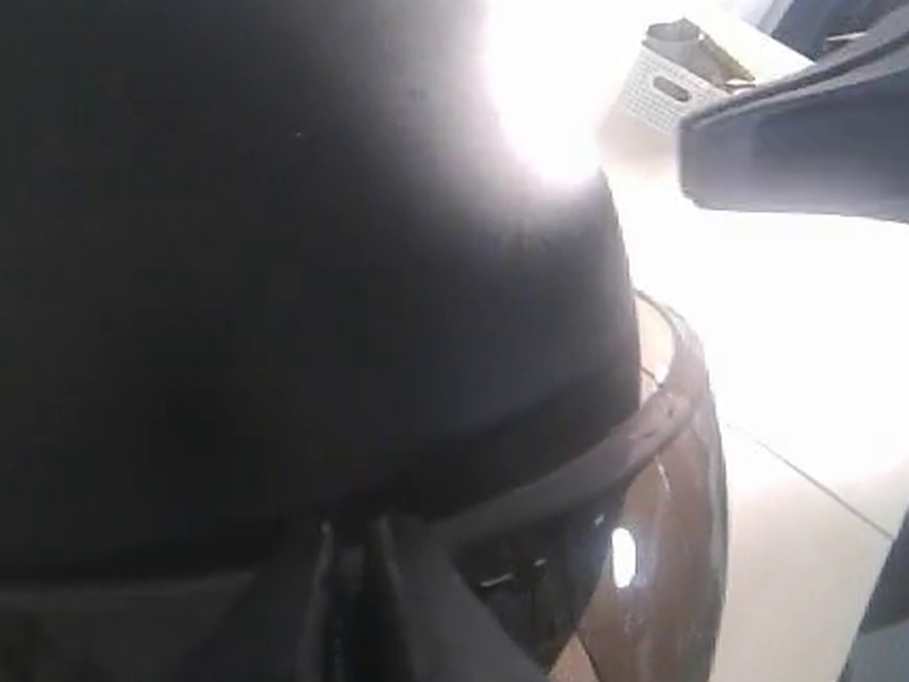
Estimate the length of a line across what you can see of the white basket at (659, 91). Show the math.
Actual span ≈ 7.4 cm
Edge pixels: (656, 126), (685, 70)
Span in pixels = sqrt((685 - 656)^2 + (126 - 70)^2) = 63 px
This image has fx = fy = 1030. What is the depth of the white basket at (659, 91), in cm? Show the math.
Distance from the camera = focal length * actual span / span in pixels = 1030 * 7.4 / 63 = 121.0 cm
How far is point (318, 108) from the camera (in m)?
0.14
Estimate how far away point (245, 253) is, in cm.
13.8
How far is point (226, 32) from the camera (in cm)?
14.1
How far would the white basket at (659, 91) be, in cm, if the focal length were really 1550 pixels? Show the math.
Distance from the camera = focal length * actual span / span in pixels = 1550 * 7.4 / 63 = 182.1 cm
